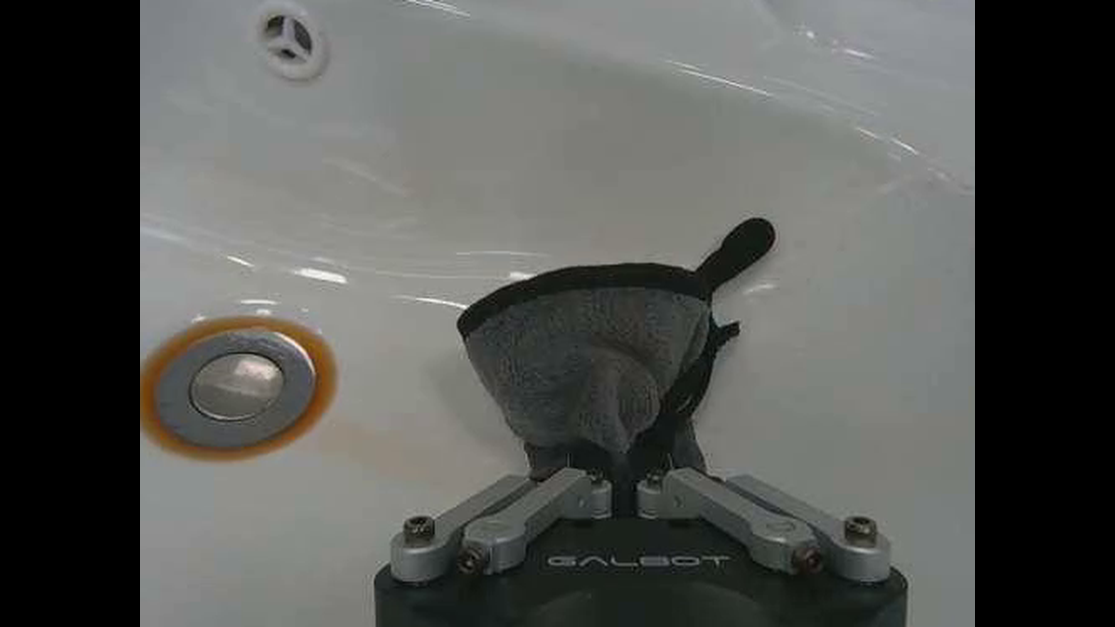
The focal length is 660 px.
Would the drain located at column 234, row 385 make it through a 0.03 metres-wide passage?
No
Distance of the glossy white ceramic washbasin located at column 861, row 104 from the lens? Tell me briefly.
It's roughly 0.248 metres from the lens.
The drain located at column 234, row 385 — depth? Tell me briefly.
Depth: 0.258 metres.
